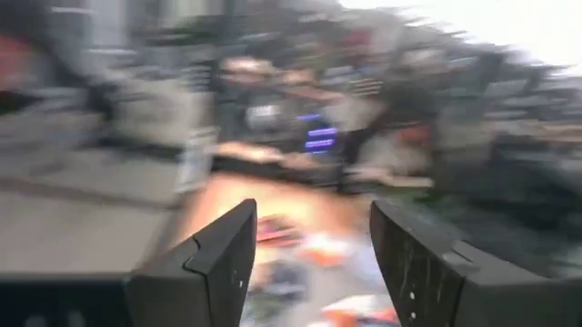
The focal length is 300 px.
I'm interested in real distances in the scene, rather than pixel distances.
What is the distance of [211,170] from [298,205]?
0.237 m

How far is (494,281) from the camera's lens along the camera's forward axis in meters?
0.056

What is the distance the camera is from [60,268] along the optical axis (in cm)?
126.8

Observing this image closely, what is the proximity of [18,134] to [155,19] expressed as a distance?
1.320m

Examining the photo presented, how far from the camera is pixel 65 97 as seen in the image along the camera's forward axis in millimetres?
2082

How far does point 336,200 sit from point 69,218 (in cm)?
149.6

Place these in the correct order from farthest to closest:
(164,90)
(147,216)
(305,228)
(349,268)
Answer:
(164,90) → (147,216) → (305,228) → (349,268)

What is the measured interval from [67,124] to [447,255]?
2863mm

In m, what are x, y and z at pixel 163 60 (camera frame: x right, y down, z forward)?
(-0.972, -0.785, 2.263)

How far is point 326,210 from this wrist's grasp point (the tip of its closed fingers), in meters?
0.594

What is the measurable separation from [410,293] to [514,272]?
0.093 feet

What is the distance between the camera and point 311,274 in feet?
1.621

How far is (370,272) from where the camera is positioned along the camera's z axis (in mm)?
501

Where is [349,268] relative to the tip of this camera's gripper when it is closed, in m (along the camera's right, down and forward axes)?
(0.095, 0.169, 0.420)

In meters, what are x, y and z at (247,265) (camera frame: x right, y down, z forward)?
(-0.013, 0.030, 0.088)

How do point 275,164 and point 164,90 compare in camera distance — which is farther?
point 164,90

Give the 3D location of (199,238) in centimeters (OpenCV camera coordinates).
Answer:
(-2.2, 1.8, 7.2)

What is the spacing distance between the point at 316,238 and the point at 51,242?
1.420 meters

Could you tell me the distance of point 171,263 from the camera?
60 mm

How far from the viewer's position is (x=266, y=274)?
0.471 meters

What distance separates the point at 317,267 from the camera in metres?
0.514

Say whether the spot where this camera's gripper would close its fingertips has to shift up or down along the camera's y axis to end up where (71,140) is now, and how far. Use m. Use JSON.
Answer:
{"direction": "up", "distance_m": 0.188}

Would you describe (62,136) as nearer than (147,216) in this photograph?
No

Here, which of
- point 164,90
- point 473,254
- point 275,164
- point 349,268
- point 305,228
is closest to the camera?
point 473,254

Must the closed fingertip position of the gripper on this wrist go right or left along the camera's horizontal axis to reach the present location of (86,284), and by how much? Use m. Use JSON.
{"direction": "left", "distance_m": 0.035}

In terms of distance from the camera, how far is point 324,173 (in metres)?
0.823

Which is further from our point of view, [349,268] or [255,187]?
[255,187]
